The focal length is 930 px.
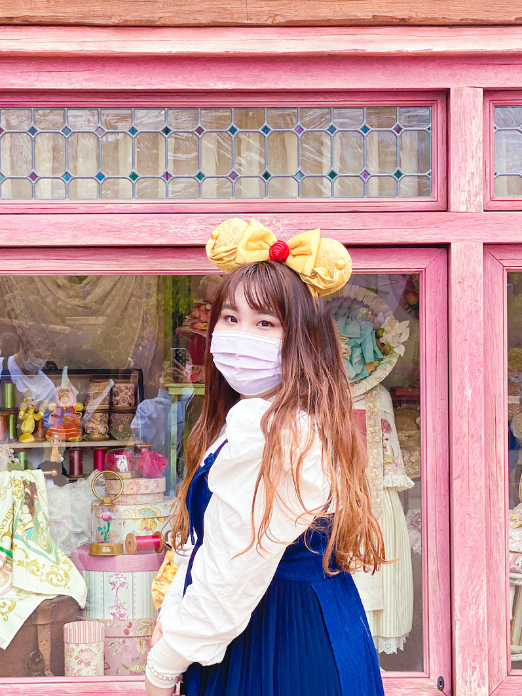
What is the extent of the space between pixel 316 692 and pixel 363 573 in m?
1.44

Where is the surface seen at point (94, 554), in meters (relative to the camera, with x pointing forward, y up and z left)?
(3.51, -0.79, 0.63)

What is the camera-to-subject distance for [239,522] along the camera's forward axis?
192cm

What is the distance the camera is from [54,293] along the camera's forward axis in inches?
132

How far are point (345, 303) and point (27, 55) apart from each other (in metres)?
1.43

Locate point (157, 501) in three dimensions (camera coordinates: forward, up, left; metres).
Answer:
(3.53, -0.58, 0.39)

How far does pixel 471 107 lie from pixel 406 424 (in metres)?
1.14

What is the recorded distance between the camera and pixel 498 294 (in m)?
3.37

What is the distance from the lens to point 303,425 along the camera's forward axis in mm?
2040

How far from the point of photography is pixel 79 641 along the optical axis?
340cm

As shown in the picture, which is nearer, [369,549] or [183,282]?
[369,549]

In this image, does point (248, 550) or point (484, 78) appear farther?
point (484, 78)

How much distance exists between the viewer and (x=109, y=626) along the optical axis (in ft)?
11.3

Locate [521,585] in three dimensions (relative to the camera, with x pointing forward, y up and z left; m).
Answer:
(3.45, -0.87, -0.95)

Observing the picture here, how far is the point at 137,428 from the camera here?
3530 mm

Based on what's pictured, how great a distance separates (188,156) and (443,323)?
1087 mm

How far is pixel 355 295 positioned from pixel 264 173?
0.56m

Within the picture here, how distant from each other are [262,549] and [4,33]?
6.98 feet

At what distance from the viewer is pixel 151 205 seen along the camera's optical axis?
3.28 m

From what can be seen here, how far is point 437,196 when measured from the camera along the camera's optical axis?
11.0 feet
